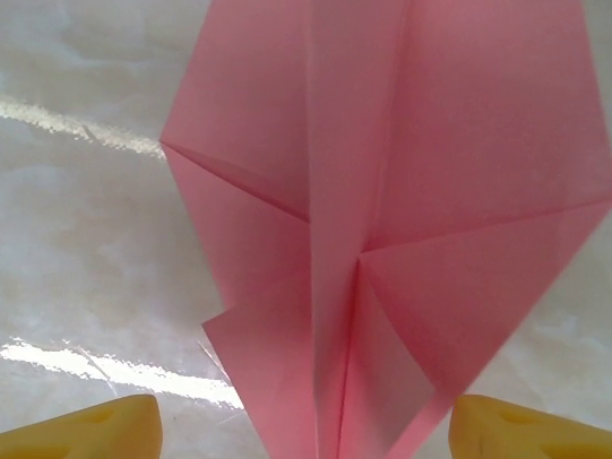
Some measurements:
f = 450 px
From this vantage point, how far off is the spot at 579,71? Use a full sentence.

The depth of the spot at 579,71 is 0.109 metres.

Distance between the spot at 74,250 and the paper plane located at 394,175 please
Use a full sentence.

As the crow flies, the spot at 74,250 to the paper plane located at 394,175 is 0.088 metres.

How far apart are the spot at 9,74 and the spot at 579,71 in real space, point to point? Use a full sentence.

The real-world distance between the spot at 9,74 and the spot at 579,71 is approximately 0.140 metres.

